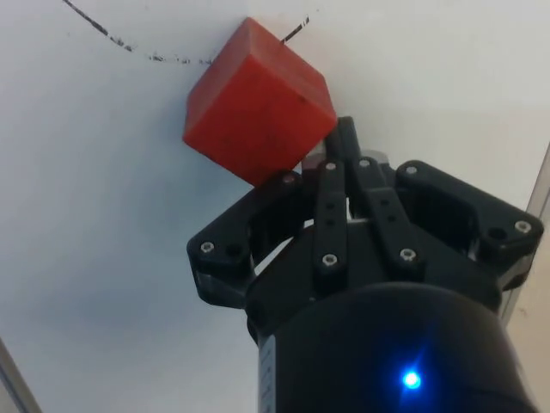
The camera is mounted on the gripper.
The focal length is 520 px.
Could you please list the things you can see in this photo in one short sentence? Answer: A red cube, a black robotic gripper with a glowing blue light, and a white surface with some dark marks are in view.
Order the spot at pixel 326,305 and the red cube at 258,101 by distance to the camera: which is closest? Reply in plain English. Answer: That would be the spot at pixel 326,305.
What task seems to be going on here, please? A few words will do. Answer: Picking up or placing a block.
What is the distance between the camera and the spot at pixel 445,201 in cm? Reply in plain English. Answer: Approximately 17.8 cm.
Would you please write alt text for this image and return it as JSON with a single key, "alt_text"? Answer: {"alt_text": "A black robotic gripper with a blue light beside a red cube above a white surface with black marks."}
